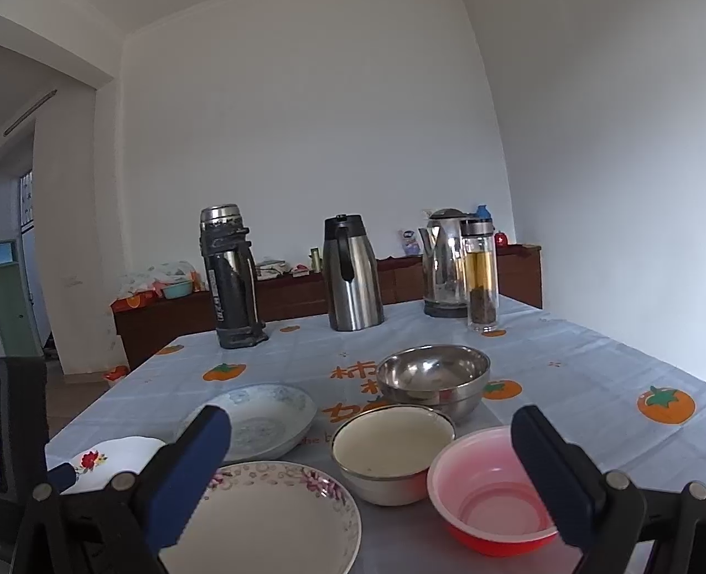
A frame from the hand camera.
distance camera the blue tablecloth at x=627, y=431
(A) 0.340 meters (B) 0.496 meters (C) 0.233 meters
(C)

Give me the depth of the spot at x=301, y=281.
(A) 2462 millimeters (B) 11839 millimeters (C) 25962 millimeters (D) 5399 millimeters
(A)

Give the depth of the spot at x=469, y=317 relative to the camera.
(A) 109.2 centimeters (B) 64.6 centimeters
(B)

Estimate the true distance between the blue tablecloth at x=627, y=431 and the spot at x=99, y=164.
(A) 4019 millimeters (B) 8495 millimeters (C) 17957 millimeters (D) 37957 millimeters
(A)

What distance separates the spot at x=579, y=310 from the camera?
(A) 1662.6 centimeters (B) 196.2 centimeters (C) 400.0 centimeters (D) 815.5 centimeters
(B)

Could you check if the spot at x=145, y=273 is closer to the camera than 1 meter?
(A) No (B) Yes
(A)

